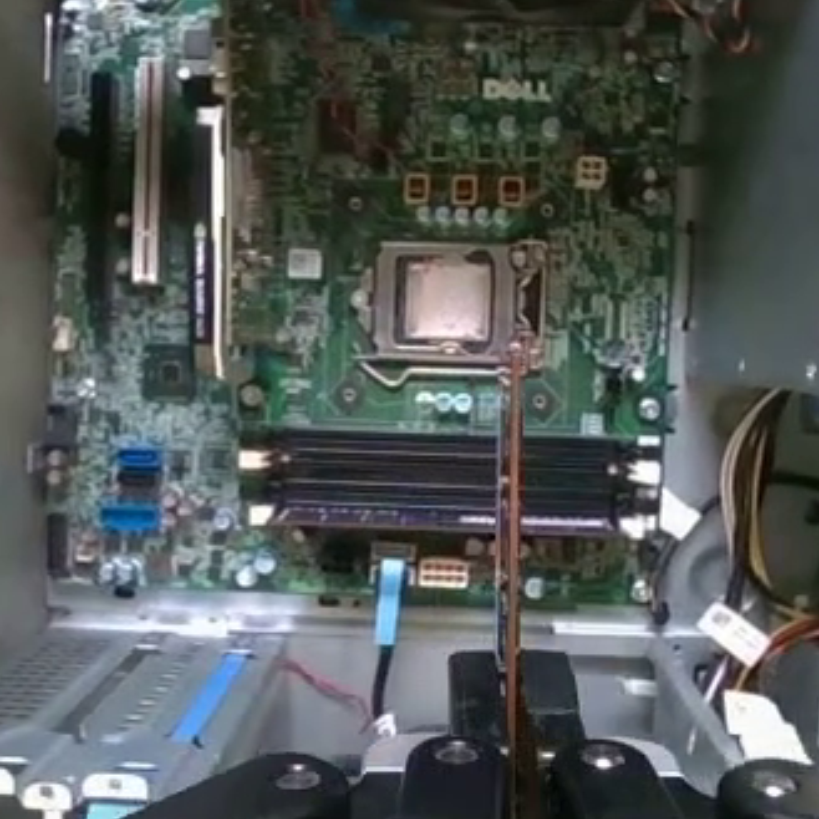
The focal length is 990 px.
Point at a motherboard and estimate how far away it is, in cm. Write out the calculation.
Location: (322, 207)
Endpoints: (55, 264), (669, 295)
Size in the image = sqrt((669 - 55)^2 + (295 - 264)^2) = 615 px
Real size: about 24.4 cm
Distance = focal length * real size / size in the image = 990 * 24.4 / 615 = 39.3 cm
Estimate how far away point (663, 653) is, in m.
0.379
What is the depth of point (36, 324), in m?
0.381
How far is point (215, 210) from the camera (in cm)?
31.8
